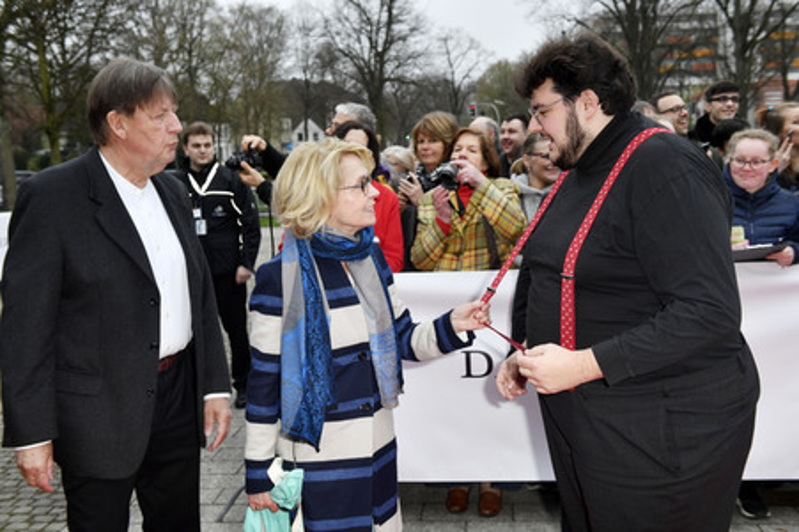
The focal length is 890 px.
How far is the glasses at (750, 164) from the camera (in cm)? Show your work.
Endpoints: (730, 161), (769, 162)
True size ~ 16.8 cm
Size in the image = sqrt((769 - 730)**2 + (162 - 161)**2) = 39 px
Distance = focal length * true size / size in the image = 890 * 16.8 / 39 = 383.4 cm
